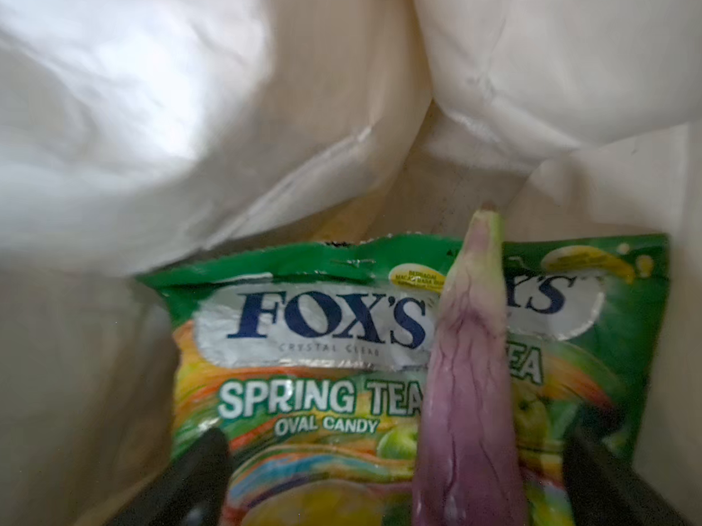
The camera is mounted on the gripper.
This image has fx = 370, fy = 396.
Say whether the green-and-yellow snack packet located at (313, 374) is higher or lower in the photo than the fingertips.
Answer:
In the photo, the green-and-yellow snack packet located at (313, 374) appears higher than the fingertips.
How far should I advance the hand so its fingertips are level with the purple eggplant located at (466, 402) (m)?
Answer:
The purple eggplant located at (466, 402) is 0.023 m ahead.
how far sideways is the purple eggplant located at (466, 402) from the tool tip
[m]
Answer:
About 0.023 m to the right.
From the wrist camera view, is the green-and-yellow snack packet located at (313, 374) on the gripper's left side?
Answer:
Yes
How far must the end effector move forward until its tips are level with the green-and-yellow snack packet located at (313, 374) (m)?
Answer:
Roughly 0.034 m.
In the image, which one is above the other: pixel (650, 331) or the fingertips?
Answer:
In the image, pixel (650, 331) is above the fingertips.
